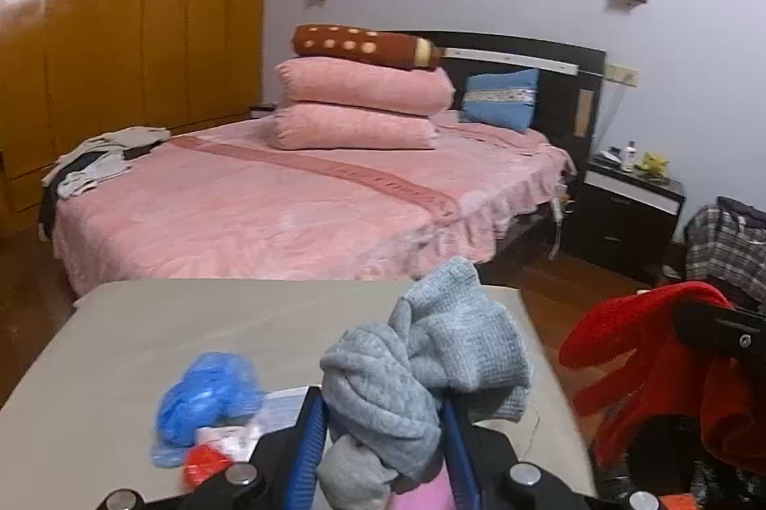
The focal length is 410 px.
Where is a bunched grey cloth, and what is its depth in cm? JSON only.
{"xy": [419, 376], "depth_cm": 11.0}
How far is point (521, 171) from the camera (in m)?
1.39
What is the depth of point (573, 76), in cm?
169.5
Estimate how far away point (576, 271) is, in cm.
168.4
